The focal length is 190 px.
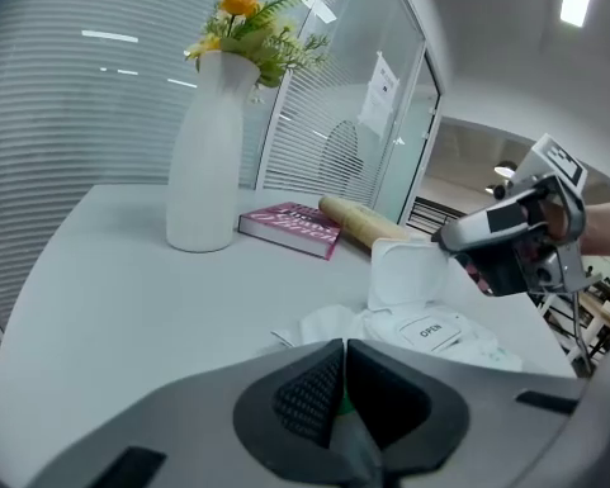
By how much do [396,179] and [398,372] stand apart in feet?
6.706

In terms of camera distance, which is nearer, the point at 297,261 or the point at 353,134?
the point at 297,261

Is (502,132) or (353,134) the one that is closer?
(353,134)

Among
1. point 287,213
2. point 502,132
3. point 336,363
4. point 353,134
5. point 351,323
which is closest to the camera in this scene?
point 336,363

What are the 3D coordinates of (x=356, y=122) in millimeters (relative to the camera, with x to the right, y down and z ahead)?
(285, -734, 1003)

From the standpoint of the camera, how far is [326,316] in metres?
0.130

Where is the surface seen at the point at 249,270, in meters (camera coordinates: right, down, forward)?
(-0.066, 0.031, 0.227)

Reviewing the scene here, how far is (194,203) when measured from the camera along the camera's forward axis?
0.701 feet

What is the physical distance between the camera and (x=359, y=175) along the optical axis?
125.6 centimetres

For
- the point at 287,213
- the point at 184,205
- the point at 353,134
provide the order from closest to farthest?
the point at 184,205, the point at 287,213, the point at 353,134

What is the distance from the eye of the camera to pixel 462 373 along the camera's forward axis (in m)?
0.049

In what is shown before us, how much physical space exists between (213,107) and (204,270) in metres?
0.180

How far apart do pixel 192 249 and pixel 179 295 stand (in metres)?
0.083

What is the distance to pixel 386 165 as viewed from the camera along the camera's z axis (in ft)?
4.684

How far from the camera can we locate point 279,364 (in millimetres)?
77

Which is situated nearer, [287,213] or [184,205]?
[184,205]

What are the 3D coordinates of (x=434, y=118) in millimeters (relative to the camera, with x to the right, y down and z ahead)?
(1533, -1602, 1779)

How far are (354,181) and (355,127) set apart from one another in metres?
0.359

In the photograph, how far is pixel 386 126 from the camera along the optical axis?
1205 mm

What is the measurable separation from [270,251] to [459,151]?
13.138 feet

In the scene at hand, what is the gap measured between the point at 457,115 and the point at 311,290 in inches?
114.27

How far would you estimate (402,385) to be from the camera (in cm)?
5.8

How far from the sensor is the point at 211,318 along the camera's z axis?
0.148m
